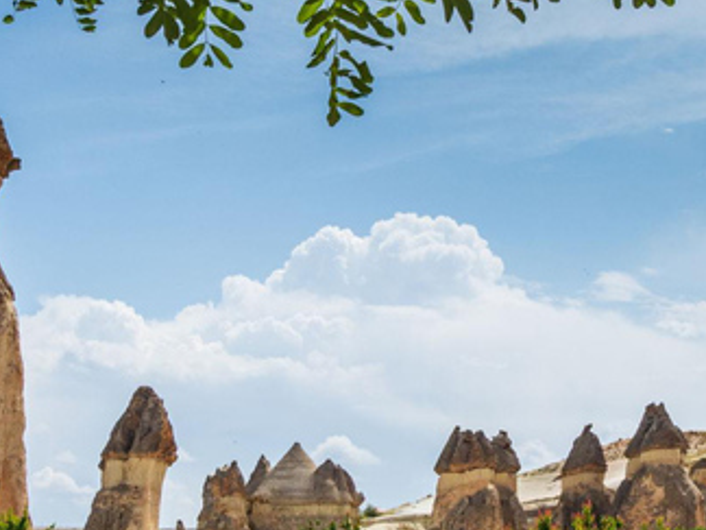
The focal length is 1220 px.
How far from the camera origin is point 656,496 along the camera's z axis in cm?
5329

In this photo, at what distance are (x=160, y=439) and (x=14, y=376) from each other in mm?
17128

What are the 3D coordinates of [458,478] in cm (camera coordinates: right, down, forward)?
(495, 986, 5682)

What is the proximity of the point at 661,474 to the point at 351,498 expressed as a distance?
17749 millimetres

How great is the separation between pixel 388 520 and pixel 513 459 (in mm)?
23767

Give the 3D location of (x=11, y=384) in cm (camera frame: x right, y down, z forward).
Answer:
(-852, 298, 3187)

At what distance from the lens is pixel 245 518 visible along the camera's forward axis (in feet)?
211

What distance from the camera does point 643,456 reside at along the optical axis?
55.2 m

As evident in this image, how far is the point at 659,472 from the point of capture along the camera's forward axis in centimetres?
5412

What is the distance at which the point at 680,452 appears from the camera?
54906 mm

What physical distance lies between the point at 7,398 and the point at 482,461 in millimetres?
29346

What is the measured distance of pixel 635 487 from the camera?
54322 millimetres

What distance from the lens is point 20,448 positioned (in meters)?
31.9

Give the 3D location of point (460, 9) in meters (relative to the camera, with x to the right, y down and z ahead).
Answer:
(0.27, -0.64, 3.01)

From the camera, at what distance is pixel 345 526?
3917 cm

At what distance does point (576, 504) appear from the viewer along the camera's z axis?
58706 millimetres
